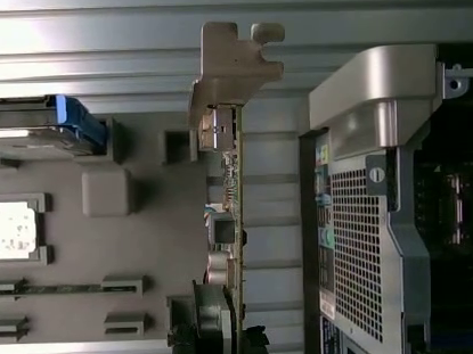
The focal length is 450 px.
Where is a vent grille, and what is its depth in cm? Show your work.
Location: (355, 207)
Edge pixels: (354, 171), (359, 326)
Size in pixels = √((359 − 354)² + (326 − 171)²) = 155 px
True size ≈ 10.9 cm
Distance from the camera = focal length × true size / size in pixels = 450 × 10.9 / 155 = 31.6 cm
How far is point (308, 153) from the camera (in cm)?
39.8
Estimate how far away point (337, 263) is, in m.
0.354
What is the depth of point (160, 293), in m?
0.412
